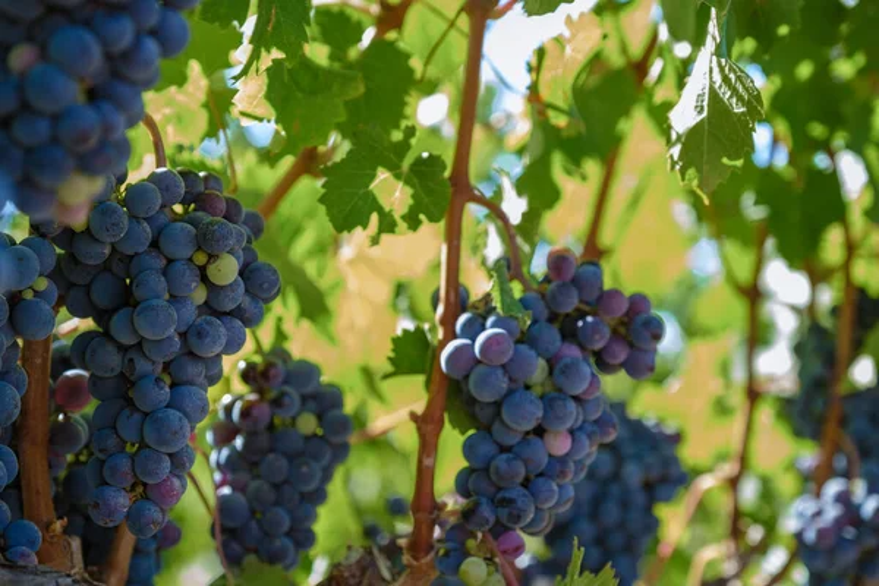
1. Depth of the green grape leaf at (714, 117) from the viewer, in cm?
82.7 cm
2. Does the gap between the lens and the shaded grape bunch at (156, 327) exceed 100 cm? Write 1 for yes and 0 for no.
0
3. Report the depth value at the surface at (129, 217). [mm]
742 mm
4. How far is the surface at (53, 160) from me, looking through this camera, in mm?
614 mm
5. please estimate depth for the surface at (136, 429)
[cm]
73.9 cm
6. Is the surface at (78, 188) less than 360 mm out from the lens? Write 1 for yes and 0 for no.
0
